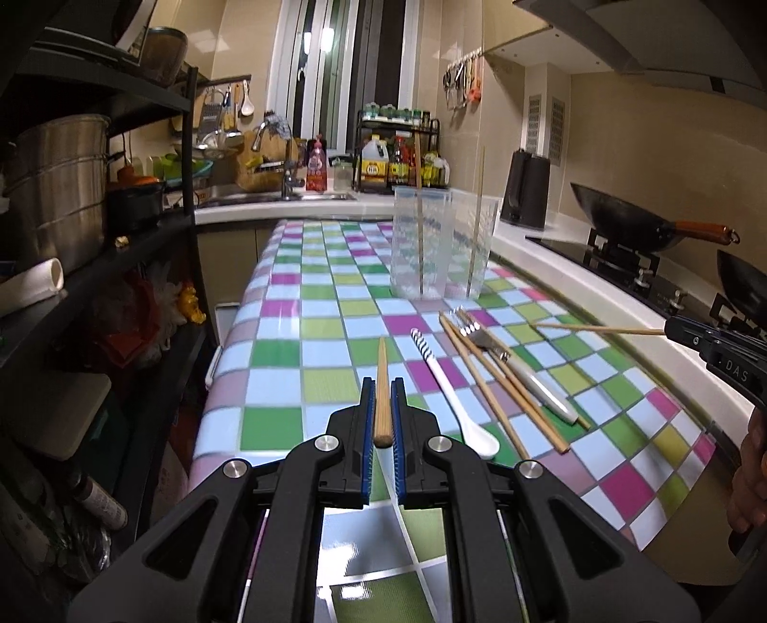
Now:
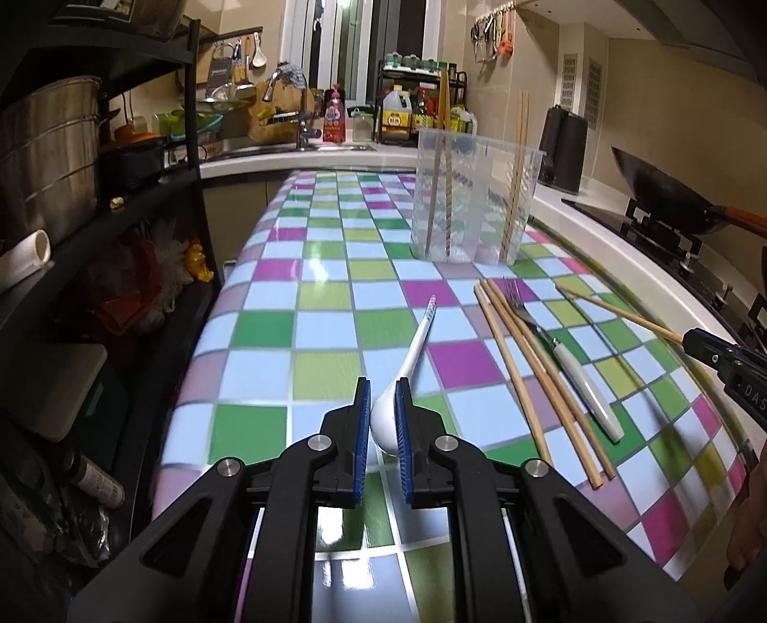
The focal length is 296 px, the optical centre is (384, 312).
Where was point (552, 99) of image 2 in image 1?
[518, 140]
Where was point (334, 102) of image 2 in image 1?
[317, 152]
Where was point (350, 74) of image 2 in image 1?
[331, 123]
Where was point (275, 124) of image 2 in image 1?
[261, 173]
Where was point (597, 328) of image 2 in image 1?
[553, 343]
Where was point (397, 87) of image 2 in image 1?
[374, 137]
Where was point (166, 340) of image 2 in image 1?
[163, 376]
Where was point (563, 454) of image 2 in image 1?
[521, 435]
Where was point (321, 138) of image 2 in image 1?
[305, 187]
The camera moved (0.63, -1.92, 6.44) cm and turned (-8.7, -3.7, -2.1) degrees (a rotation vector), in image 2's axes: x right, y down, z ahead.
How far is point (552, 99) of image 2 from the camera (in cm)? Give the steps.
Match in image 1: (518, 140)
Lens distortion: too large to triangulate
Depth by eye ≈ 79.5 cm
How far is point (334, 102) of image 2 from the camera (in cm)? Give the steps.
Match in image 1: (317, 152)
Lens distortion: too large to triangulate
Depth by eye ≈ 105.5 cm
